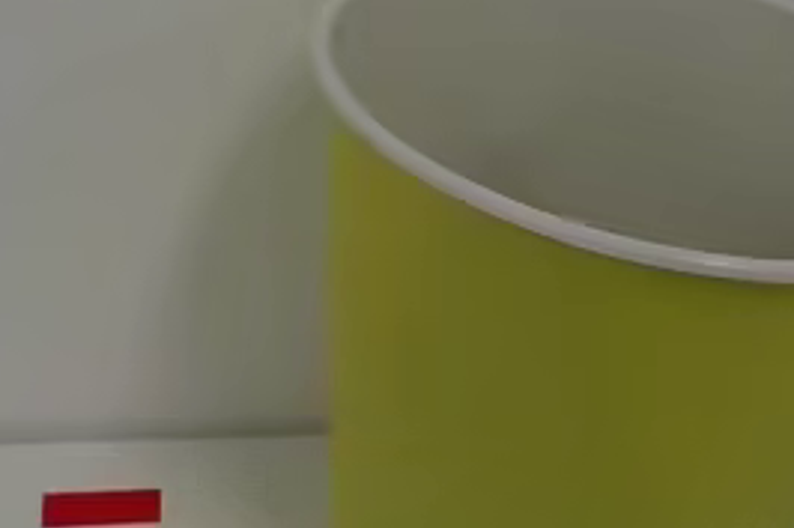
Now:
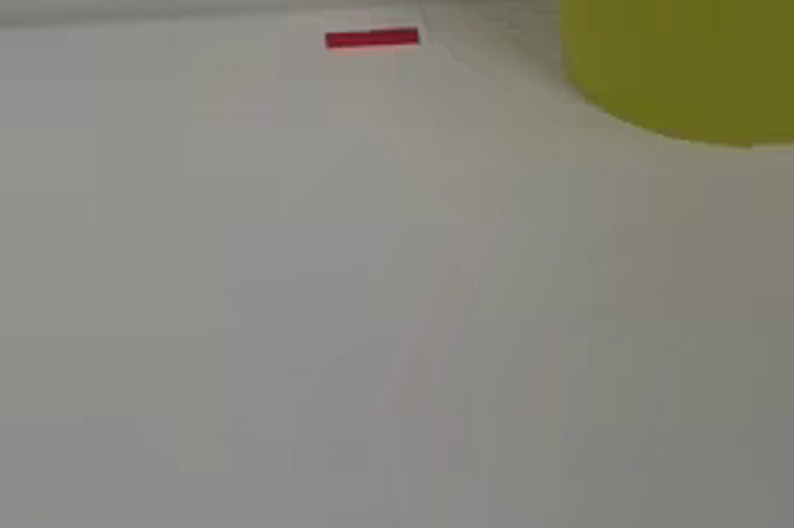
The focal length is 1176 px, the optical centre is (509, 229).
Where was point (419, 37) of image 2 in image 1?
[161, 509]
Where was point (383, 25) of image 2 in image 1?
[118, 484]
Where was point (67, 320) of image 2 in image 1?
out of view
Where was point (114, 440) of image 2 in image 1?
out of view
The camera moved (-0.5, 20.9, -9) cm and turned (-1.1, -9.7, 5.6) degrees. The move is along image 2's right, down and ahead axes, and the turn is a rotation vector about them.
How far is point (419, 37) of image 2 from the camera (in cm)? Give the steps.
Same point in image 1: (161, 509)
Lens distortion: small
With the camera's turn undone = (161, 509) rotated by (1.1, 9.7, -5.6) degrees = (396, 498)
Parallax in y = 498 − 37 = 461 px
Pixels from centre = 498 − 229 = 269 px
Depth = (focal length × move down − pixels from centre × move ahead) ÷ parallax = (1176 × 20.9 − 269 × (-9)) ÷ 461 = (24578.4 − (-2421)) ÷ 461 = 26999.4 ÷ 461 = 58.6 cm
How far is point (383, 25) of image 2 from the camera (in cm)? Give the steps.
Same point in image 1: (118, 484)
Lens distortion: small
With the camera's turn undone = (118, 484) rotated by (1.1, 9.7, -5.6) degrees = (354, 477)
Parallax in y = 477 − 25 = 452 px
Pixels from centre = 477 − 229 = 248 px
Depth = (focal length × move down − pixels from centre × move ahead) ÷ parallax = (1176 × 20.9 − 248 × (-9)) ÷ 452 = (24578.4 − (-2232)) ÷ 452 = 26810.4 ÷ 452 = 59.3 cm
